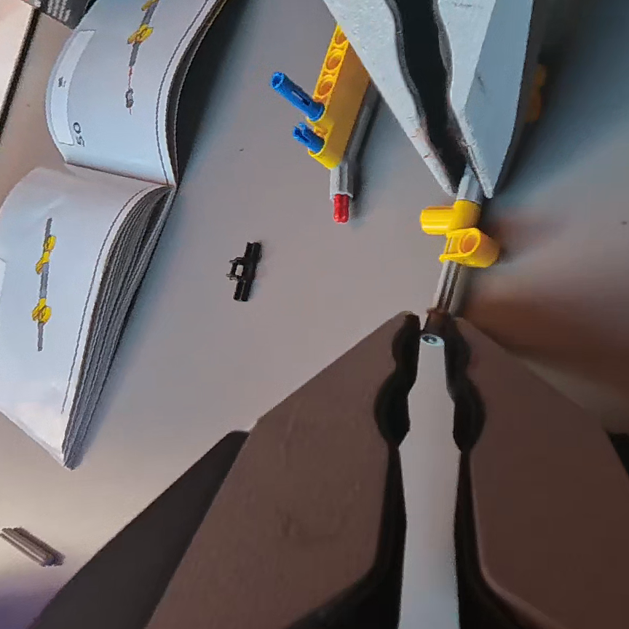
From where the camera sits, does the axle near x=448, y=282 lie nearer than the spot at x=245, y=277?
yes
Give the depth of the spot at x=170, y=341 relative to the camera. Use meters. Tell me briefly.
Seen from the camera, the spot at x=170, y=341 lies at a depth of 0.235 m.
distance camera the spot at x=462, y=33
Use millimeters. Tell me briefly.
Seen from the camera, the spot at x=462, y=33 lies at a depth of 127 mm.
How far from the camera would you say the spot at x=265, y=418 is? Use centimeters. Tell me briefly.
The estimated depth of the spot at x=265, y=418 from the camera is 10.1 cm.
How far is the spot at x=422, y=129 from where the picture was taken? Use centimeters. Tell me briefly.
Measured from the camera, the spot at x=422, y=129 is 14.7 cm away.
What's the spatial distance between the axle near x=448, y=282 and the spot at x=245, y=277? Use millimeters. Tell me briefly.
The distance of the axle near x=448, y=282 from the spot at x=245, y=277 is about 83 mm.
